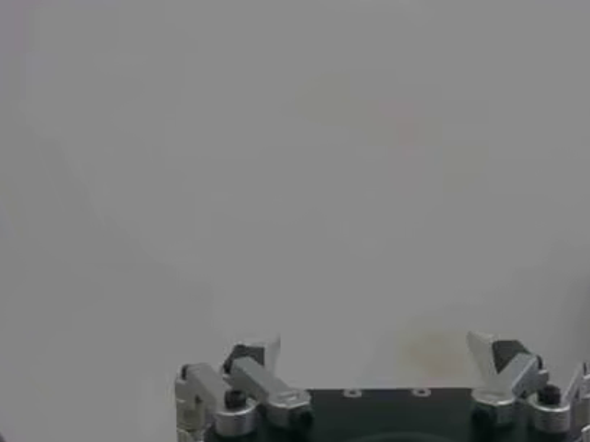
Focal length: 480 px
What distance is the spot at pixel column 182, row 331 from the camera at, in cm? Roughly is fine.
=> 68 cm
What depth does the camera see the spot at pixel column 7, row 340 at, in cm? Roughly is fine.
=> 69 cm
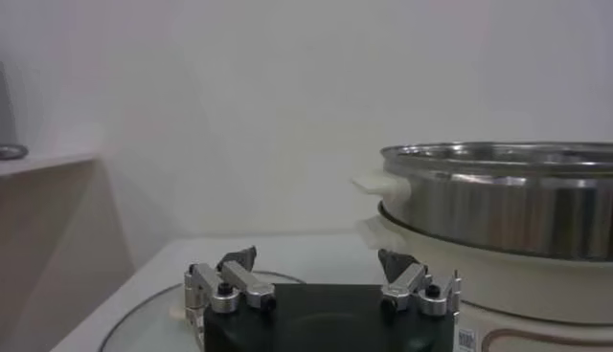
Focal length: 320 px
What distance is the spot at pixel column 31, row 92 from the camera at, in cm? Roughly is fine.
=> 67 cm
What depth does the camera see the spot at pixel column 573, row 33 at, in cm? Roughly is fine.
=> 66 cm
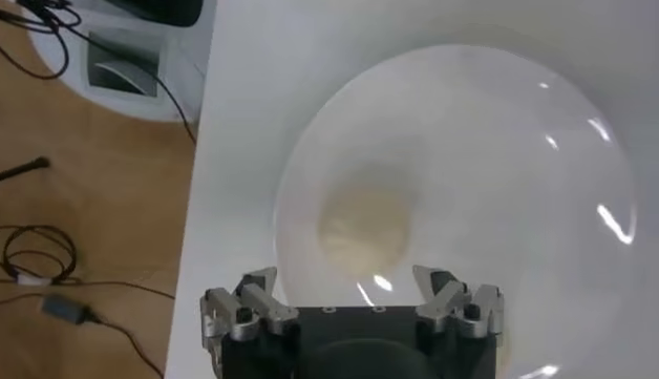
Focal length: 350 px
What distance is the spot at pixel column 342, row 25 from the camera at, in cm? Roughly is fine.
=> 31 cm
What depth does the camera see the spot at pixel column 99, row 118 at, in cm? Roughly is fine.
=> 108 cm
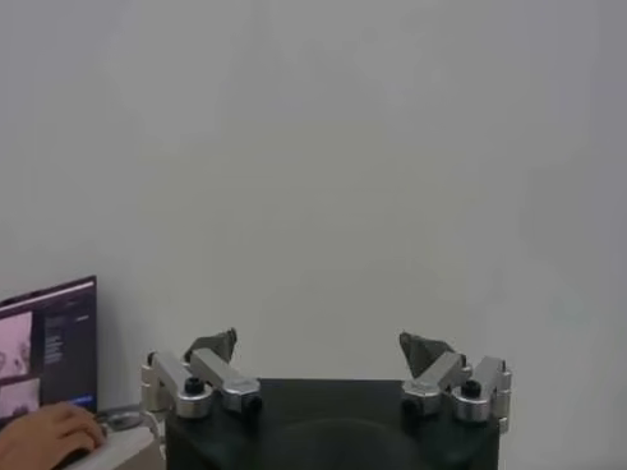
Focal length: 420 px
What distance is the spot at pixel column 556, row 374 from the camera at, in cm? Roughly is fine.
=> 60 cm
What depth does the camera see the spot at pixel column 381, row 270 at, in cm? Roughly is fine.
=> 66 cm
